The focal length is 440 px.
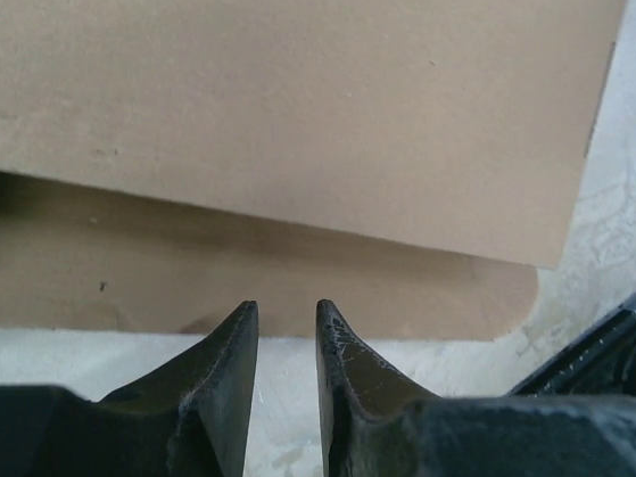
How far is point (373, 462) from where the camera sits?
0.170ft

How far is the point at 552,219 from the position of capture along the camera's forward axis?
0.707 feet

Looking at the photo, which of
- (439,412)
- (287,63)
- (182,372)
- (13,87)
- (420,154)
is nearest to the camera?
(439,412)

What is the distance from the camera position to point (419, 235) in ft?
0.564

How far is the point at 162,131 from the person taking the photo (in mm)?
122

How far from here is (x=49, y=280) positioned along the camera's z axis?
14.8 cm

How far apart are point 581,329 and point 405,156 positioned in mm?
321

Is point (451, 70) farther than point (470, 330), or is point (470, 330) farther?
point (470, 330)

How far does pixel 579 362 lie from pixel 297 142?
14.52 inches

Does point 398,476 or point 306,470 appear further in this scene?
point 306,470

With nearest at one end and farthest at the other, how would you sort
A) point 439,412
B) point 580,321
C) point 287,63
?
point 439,412
point 287,63
point 580,321

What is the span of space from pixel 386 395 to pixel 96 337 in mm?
148

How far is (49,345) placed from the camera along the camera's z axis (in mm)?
171

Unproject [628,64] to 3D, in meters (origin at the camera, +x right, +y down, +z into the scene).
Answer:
(0.249, -0.140, 0.354)

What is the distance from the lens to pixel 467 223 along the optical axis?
0.607ft

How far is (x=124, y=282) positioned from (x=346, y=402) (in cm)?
11.8

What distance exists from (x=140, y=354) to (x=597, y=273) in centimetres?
37.8

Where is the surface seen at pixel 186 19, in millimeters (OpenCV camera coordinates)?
(-37, -61, 121)

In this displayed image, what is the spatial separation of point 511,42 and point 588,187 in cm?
22.2

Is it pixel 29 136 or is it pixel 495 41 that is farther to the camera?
pixel 495 41

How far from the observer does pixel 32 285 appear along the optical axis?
0.477ft

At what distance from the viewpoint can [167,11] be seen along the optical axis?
11.9cm

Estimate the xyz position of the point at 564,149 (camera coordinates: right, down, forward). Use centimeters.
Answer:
(11.9, -4.3, 21.4)
